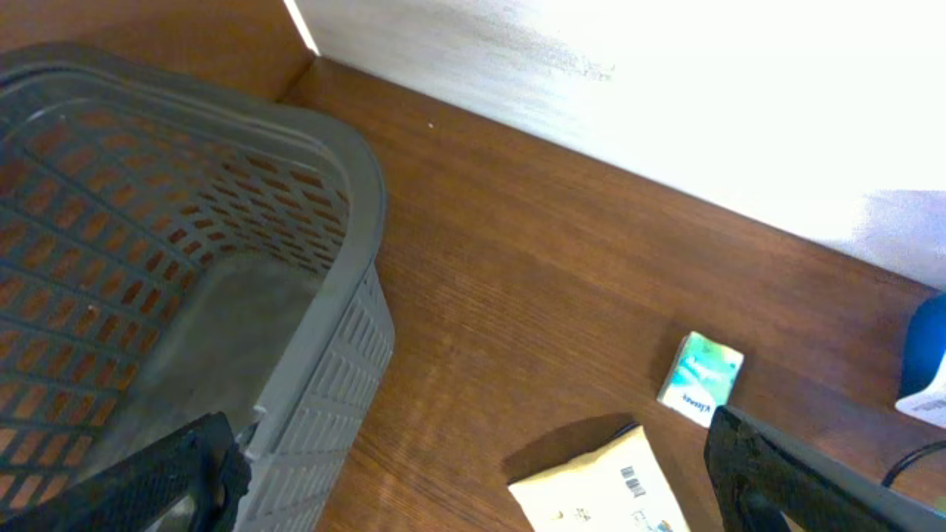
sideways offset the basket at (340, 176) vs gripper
Left by 7.2 centimeters

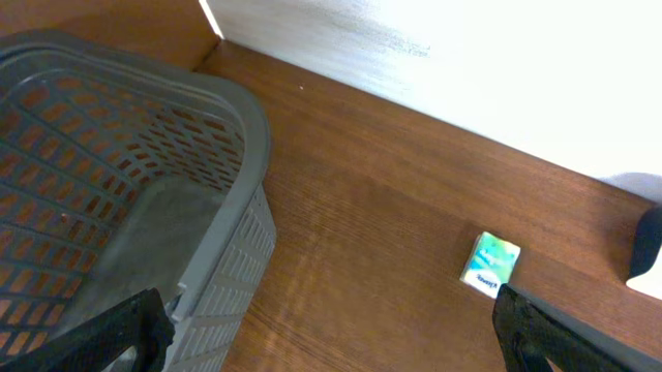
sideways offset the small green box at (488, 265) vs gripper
Right by 21.2 centimeters

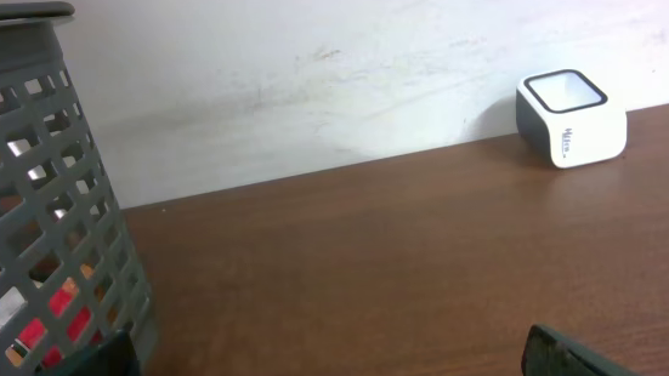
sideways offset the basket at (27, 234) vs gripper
Left by 18.3 centimeters

